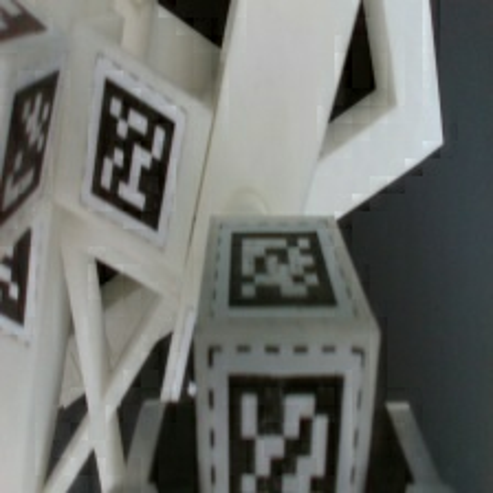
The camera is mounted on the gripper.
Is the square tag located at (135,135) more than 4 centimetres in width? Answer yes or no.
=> No
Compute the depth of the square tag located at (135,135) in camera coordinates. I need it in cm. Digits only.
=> 10.2
